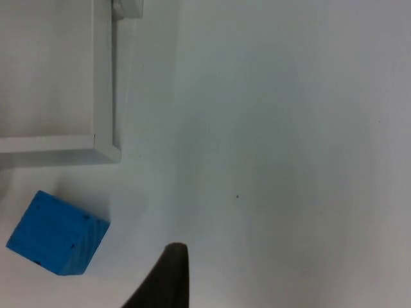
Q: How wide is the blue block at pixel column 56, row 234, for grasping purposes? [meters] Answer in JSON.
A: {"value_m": 0.065}
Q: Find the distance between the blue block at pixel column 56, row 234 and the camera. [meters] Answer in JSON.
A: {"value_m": 0.299}
